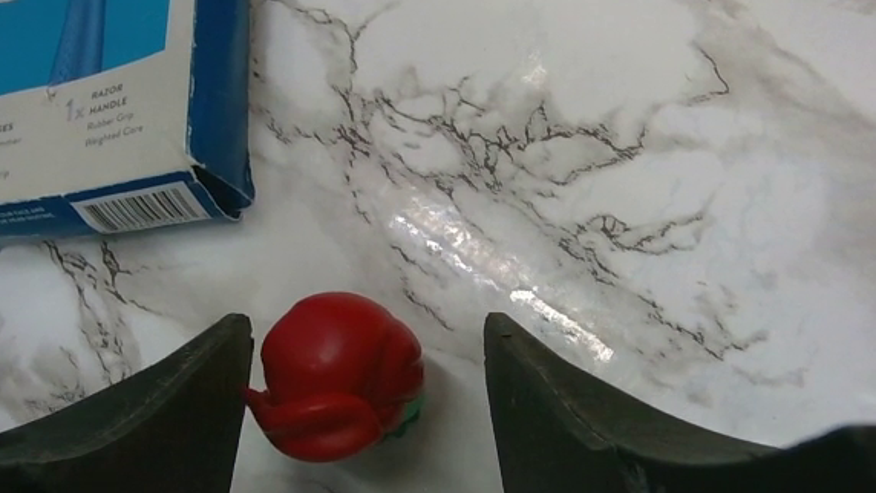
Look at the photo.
Prompt: Figure out the distance from the fingertips to the small red round toy. In inches, please. Leave out the unit.
Response: 1.3

